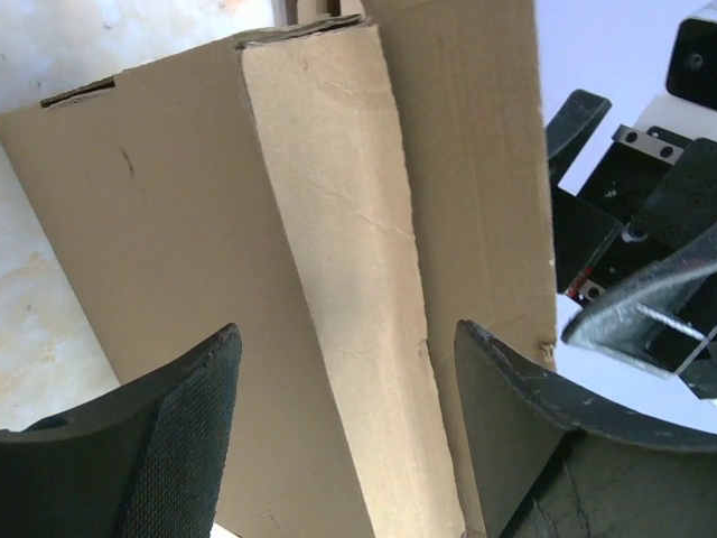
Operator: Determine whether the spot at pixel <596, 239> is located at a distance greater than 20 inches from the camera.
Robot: No
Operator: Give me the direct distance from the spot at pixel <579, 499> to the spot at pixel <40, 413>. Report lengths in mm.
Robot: 275 millimetres
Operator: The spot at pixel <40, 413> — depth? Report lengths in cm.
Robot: 25.1 centimetres
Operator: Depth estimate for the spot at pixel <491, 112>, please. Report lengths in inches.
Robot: 5.8 inches
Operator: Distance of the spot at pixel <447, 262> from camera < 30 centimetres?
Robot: Yes
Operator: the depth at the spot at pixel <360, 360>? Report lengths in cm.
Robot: 17.3 centimetres
